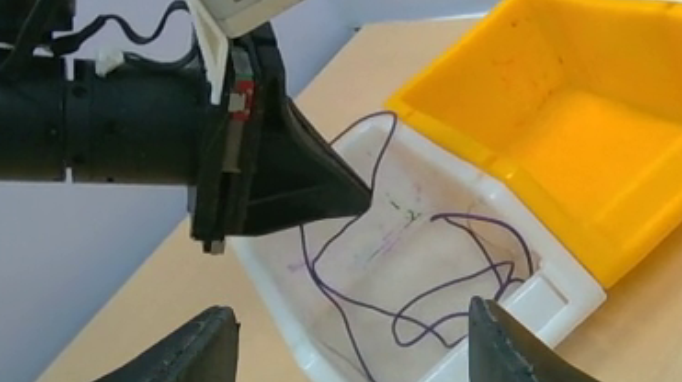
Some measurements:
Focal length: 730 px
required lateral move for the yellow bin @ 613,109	right
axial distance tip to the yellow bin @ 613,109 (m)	0.25
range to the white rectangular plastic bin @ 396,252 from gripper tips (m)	0.31
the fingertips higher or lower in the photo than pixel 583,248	lower
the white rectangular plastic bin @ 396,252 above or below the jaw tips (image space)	above
